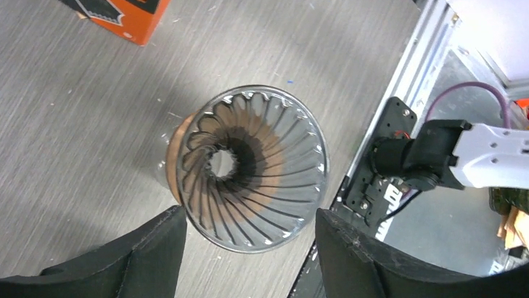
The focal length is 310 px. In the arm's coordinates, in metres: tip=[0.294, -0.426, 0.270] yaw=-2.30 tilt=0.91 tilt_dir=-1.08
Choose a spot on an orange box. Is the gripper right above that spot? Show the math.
Orange box: pixel (127, 14)
Going straight down, the gripper lands at: (166, 180)
Gap right in the picture ≈ -0.046 m
Gap up in the picture ≈ 0.156 m
Picture right, in the arm's axes = (cos(yaw), sin(yaw)) = (cos(-2.30), sin(-2.30)) = (-0.666, -0.746)
Picture up, in the arm's axes = (-sin(yaw), cos(yaw)) = (0.746, -0.666)
Move = gap right · picture right + gap up · picture up = -0.046 · (-0.666, -0.746) + 0.156 · (0.746, -0.666) = (0.147, -0.070) m
Target = tip + move = (0.294, -0.426) + (0.147, -0.070) = (0.441, -0.496) m
Distance to move = √(0.147² + (-0.070)²) = 0.163 m
Lined up (within 0.02 m)? 0.163 ≥ 0.02, so no
